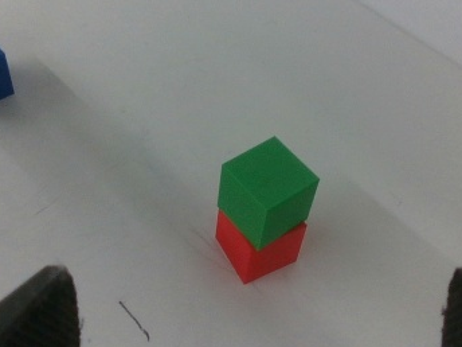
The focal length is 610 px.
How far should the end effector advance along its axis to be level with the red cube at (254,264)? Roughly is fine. About 12in along the axis.
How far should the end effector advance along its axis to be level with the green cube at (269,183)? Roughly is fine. About 11in along the axis.
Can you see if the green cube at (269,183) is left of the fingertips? No.
